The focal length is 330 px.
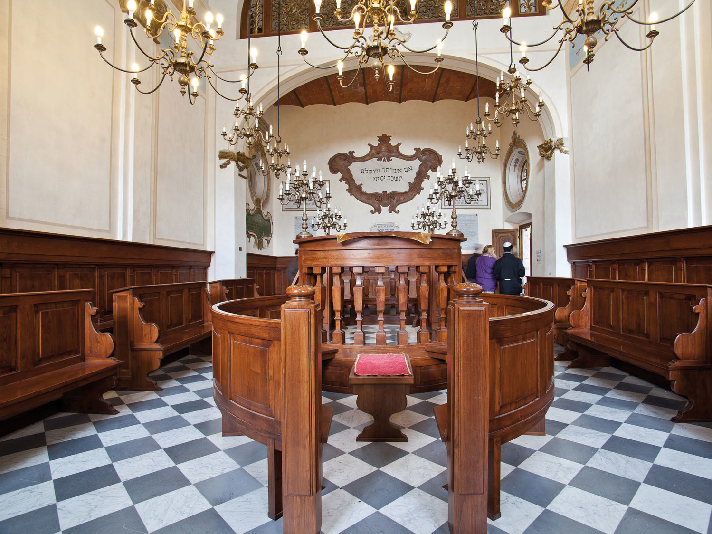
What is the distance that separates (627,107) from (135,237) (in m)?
7.87

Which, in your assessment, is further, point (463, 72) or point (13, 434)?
point (463, 72)

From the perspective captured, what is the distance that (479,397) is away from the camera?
1.35m

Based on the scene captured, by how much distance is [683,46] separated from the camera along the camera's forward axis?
4.06 metres

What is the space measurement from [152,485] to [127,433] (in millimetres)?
869

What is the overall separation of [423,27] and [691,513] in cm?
867

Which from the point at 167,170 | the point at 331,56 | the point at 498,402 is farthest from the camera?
the point at 331,56

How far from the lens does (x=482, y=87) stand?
32.0 ft

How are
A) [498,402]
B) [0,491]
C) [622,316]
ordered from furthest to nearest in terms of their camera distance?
[622,316] > [0,491] > [498,402]

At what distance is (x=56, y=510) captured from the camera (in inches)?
66.9

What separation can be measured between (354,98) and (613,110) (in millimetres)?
7737

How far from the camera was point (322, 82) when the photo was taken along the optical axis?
32.1 feet

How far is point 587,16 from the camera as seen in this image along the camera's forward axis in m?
2.98

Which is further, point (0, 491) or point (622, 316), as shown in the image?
point (622, 316)

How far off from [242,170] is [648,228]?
7416 millimetres

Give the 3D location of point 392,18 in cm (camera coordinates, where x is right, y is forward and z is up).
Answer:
(36, 321, 241)

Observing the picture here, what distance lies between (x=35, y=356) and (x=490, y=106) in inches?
444

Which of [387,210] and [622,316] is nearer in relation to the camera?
[622,316]

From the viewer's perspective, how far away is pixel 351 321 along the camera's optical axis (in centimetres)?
688

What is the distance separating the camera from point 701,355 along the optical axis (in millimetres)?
2499

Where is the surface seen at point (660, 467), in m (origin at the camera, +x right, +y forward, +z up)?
(1.81, 1.92, -1.19)

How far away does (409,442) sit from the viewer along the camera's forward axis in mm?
2301

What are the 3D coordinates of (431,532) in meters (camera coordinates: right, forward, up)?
(0.34, 1.48, -1.19)
